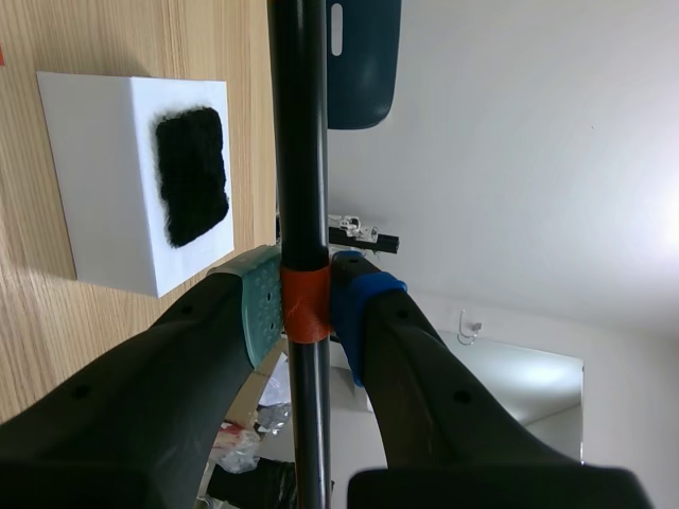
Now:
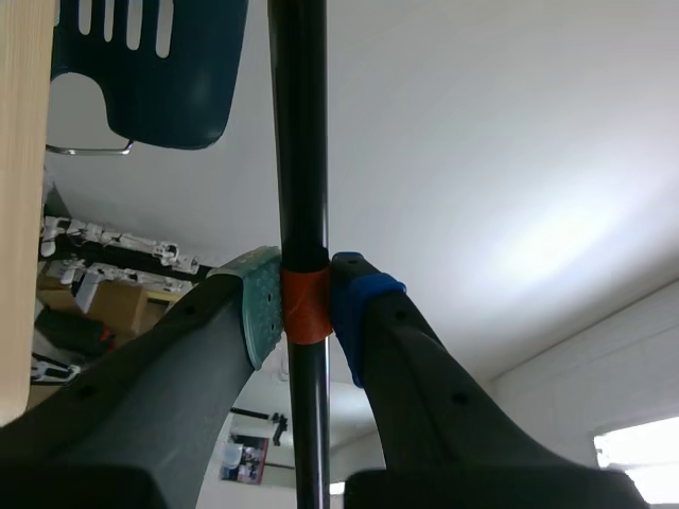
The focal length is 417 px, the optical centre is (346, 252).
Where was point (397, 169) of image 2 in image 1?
[566, 116]
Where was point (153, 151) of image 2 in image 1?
[334, 137]
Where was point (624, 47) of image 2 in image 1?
out of view
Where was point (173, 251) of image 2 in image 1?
[355, 224]
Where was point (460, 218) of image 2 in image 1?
[651, 160]
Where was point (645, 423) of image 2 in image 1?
out of view
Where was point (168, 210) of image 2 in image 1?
[349, 188]
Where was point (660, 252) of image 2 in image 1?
out of view
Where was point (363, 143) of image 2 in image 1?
[526, 96]
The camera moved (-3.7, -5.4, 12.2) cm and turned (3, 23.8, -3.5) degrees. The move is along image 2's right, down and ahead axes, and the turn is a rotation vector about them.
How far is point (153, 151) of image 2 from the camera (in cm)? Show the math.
In image 1: (334, 137)
Lens distortion: small
Corrected for the turn = (334, 137) rotated by (-3, -23.8, 3.5) degrees = (157, 144)
Parallax in y = 144 - 151 = -7 px, too small to triangulate
Depth ≈ 144.6 cm
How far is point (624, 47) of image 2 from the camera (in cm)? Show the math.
In image 1: out of view, so can't triangulate
Depth ≈ 94.7 cm
